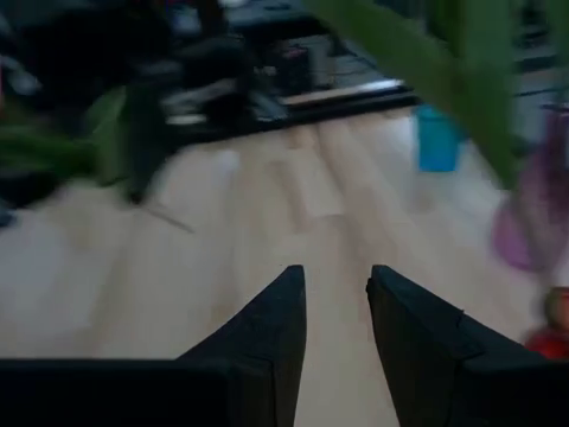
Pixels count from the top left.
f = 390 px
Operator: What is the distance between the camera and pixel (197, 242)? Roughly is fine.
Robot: 45 cm
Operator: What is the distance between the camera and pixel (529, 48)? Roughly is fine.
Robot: 359 cm
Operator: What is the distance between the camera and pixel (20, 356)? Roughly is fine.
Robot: 34 cm
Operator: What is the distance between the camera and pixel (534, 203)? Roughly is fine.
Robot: 31 cm
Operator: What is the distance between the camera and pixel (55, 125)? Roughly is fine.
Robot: 24 cm
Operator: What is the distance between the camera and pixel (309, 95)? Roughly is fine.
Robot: 78 cm
